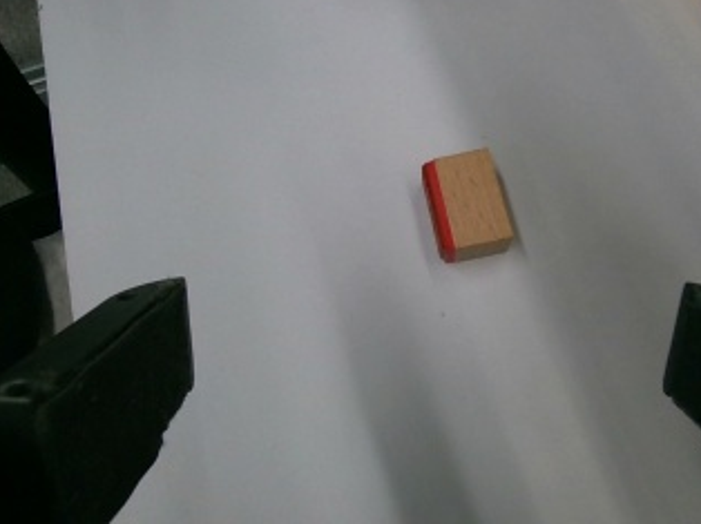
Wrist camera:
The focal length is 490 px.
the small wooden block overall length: 0.04 m
